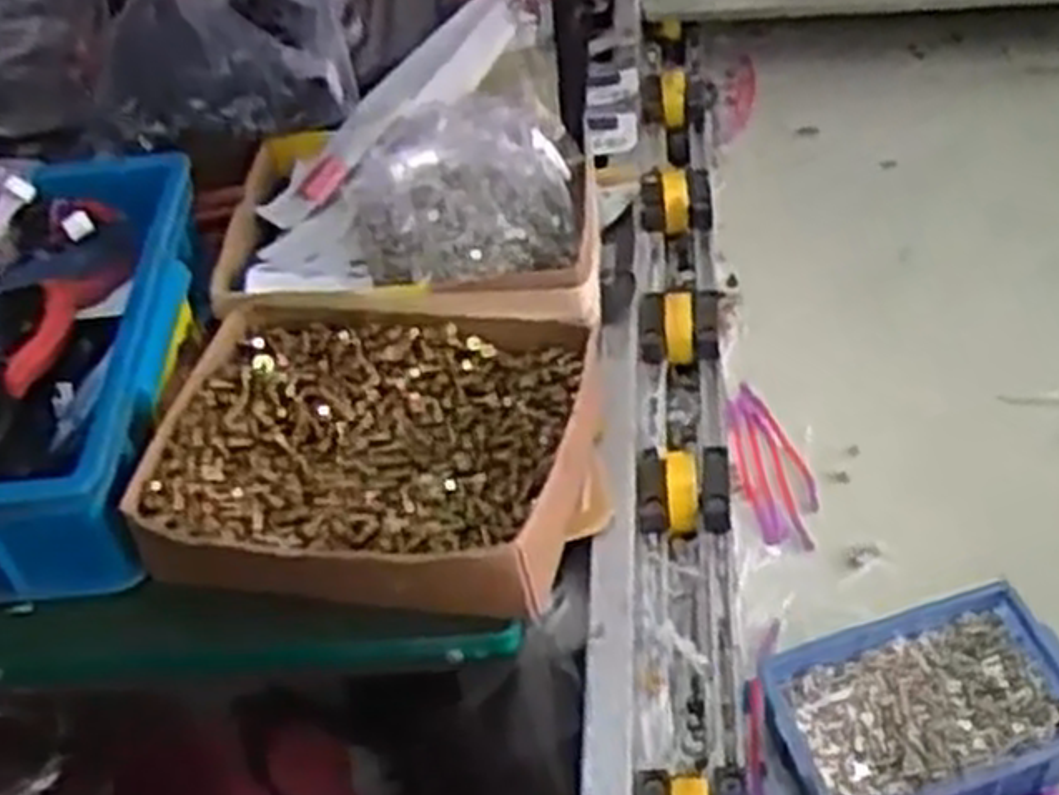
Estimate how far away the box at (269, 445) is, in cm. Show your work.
Edges: (136, 469), (607, 500)
True size ~ 25.1 cm
Size in pixels = sqrt((607 - 136)**2 + (500 - 469)**2) = 472 px
Focal length ~ 1290 px
Distance from the camera = focal length * true size / size in pixels = 1290 * 25.1 / 472 = 68.6 cm
